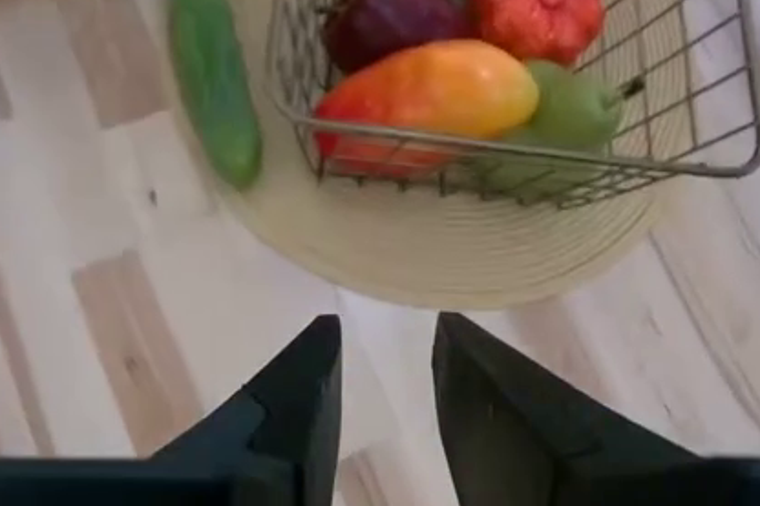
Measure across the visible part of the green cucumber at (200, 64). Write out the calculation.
True span ≈ 4.0 cm
Edges: (174, 71), (241, 55)
Span in the image = √((241 - 174)² + (71 - 55)²) = 69 px
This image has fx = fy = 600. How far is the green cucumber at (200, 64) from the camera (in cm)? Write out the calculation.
Distance from the camera = focal length · true span / span in the image = 600 · 4.0 / 69 = 34.8 cm
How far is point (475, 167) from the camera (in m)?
0.343
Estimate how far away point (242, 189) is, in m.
0.359
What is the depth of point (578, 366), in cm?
35.5
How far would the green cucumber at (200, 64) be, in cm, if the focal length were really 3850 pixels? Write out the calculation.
Distance from the camera = focal length · true span / span in the image = 3850 · 4.0 / 69 = 223.2 cm
